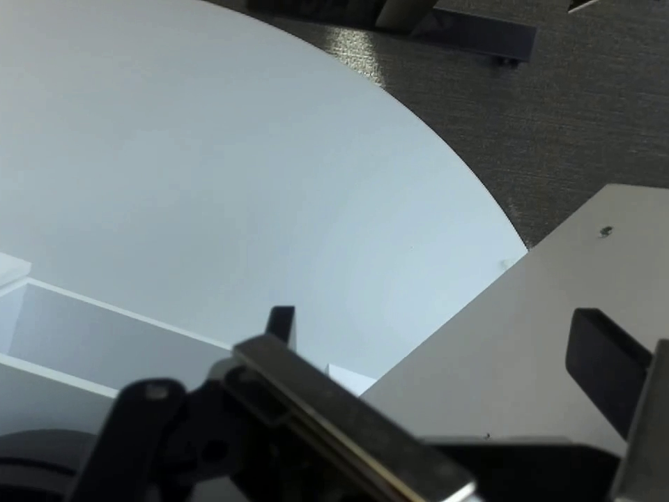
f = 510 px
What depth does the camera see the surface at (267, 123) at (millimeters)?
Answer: Roughly 449 millimeters.
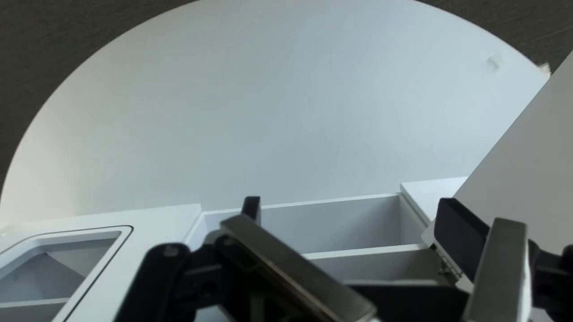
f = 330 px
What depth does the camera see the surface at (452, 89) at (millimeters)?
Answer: Roughly 418 millimeters.
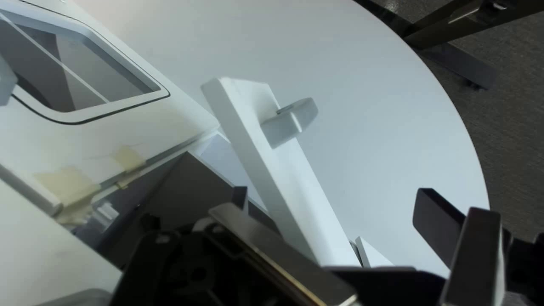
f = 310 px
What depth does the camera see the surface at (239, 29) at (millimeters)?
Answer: Roughly 458 millimeters.
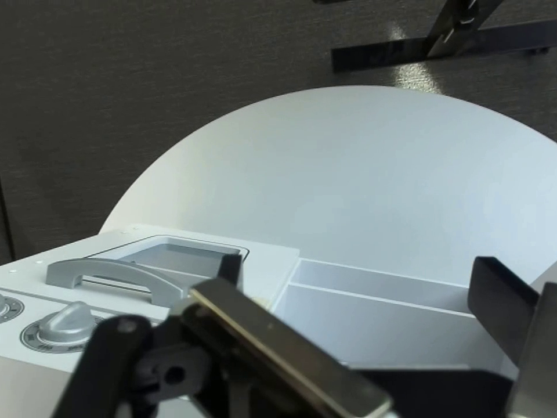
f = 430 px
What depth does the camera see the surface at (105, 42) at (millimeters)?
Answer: Roughly 1500 millimeters.
